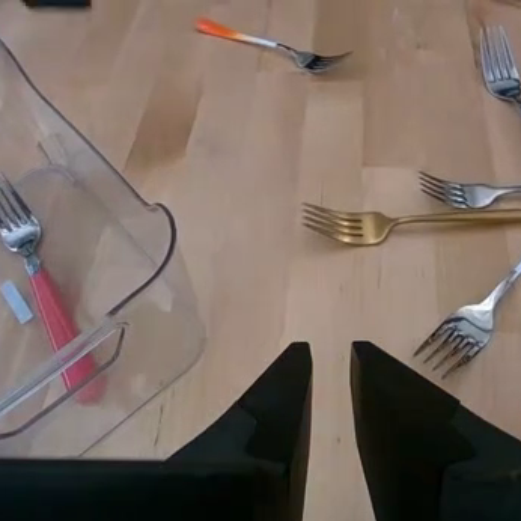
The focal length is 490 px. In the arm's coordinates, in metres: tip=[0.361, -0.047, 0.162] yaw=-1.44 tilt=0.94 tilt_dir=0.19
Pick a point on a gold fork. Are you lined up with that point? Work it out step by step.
Gold fork: pixel (357, 228)
Going straight down, the gripper lands at: (330, 495)
Offset right in the picture ≈ 0.027 m
Offset up in the picture ≈ 0.165 m
Picture right, in the arm's axes = (cos(yaw), sin(yaw)) = (cos(-1.44), sin(-1.44)) = (0.130, -0.991)
Picture up, in the arm's axes = (-sin(yaw), cos(yaw)) = (0.991, 0.130)
Move = offset right · picture right + offset up · picture up = 0.027 · (0.130, -0.991) + 0.165 · (0.991, 0.130) = (0.167, -0.005) m
Target = tip + move = (0.361, -0.047) + (0.167, -0.005) = (0.528, -0.052) m
Distance to move = √(0.167² + (-0.005)²) = 0.167 m
Lined up (within 0.02 m)? 0.167 ≥ 0.02, so no
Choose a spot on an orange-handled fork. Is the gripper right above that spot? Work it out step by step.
Orange-handled fork: pixel (313, 62)
Going straight down, the gripper lands at: (330, 495)
Offset right in the picture ≈ 0.004 m
Offset up in the picture ≈ 0.351 m
Picture right, in the arm's axes = (cos(yaw), sin(yaw)) = (cos(-1.44), sin(-1.44)) = (0.130, -0.991)
Picture up, in the arm's axes = (-sin(yaw), cos(yaw)) = (0.991, 0.130)
Move = offset right · picture right + offset up · picture up = 0.004 · (0.130, -0.991) + 0.351 · (0.991, 0.130) = (0.348, 0.042) m
Target = tip + move = (0.361, -0.047) + (0.348, 0.042) = (0.709, -0.005) m
Distance to move = √(0.348² + 0.042²) = 0.351 m
Lined up (within 0.02 m)? 0.351 ≥ 0.02, so no
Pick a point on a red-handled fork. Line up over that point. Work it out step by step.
Red-handled fork: pixel (500, 74)
Going straight down, the gripper lands at: (330, 495)
Offset right in the picture ≈ 0.155 m
Offset up in the picture ≈ 0.310 m
Picture right, in the arm's axes = (cos(yaw), sin(yaw)) = (cos(-1.44), sin(-1.44)) = (0.130, -0.991)
Picture up, in the arm's axes = (-sin(yaw), cos(yaw)) = (0.991, 0.130)
Move = offset right · picture right + offset up · picture up = 0.155 · (0.130, -0.991) + 0.310 · (0.991, 0.130) = (0.327, -0.113) m
Target = tip + move = (0.361, -0.047) + (0.327, -0.113) = (0.688, -0.160) m
Distance to move = √(0.327² + (-0.113)²) = 0.346 m
Lined up already (within 0.02 m)? 0.346 ≥ 0.02, so no
